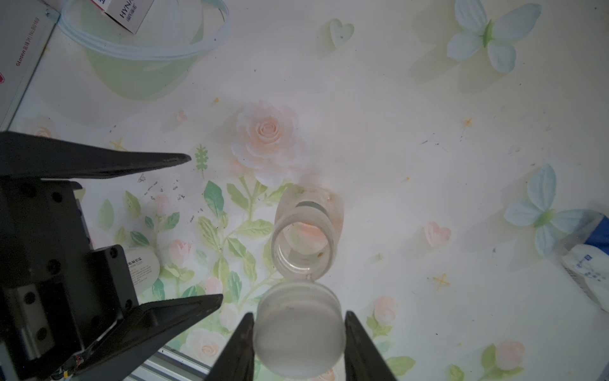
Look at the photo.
The spot at pixel (487, 340) is more remote from the camera than the white cap at (298, 333) by 232 mm.
In camera coordinates, the spot at pixel (459, 201) has a depth of 300 mm.
The z-distance from the camera to the spot at pixel (88, 138) is 346 mm.
